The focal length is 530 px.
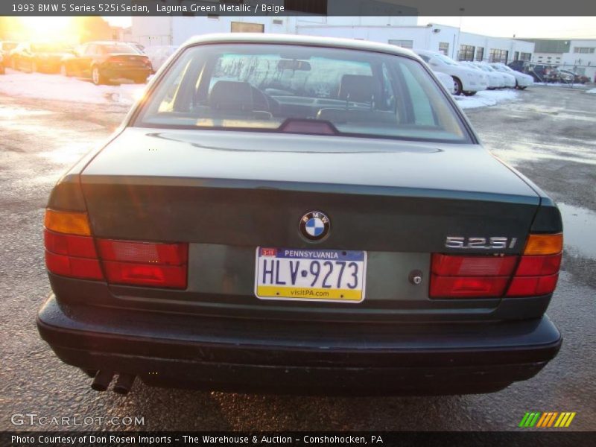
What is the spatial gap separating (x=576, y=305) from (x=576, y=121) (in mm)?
14176

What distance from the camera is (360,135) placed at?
7.71ft

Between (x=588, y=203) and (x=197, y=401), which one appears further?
(x=588, y=203)

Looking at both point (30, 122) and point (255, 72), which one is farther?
point (30, 122)

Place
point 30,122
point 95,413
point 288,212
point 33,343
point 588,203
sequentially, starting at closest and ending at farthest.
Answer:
1. point 288,212
2. point 95,413
3. point 33,343
4. point 588,203
5. point 30,122

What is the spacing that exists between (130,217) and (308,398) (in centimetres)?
115

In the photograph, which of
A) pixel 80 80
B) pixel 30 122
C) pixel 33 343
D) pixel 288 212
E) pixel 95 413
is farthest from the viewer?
pixel 80 80

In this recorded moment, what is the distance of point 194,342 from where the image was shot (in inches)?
65.8

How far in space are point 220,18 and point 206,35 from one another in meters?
32.1

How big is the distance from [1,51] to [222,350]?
23595 mm

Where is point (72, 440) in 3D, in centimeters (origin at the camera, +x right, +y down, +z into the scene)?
(-85, 82, 201)

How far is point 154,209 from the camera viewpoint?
1.67m

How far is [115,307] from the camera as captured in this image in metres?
1.78

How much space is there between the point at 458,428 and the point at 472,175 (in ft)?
3.45

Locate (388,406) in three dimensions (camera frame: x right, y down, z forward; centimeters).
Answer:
(39, 79, 230)

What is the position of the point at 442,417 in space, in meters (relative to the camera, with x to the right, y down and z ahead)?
(0.61, 0.82, 2.25)

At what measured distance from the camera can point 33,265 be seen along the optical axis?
358 cm

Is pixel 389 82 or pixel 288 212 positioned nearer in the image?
pixel 288 212

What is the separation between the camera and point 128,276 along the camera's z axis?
1751mm

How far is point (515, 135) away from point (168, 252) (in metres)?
11.3

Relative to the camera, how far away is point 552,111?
62.5 ft

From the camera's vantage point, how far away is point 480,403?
236cm

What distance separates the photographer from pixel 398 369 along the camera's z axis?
1.70 meters
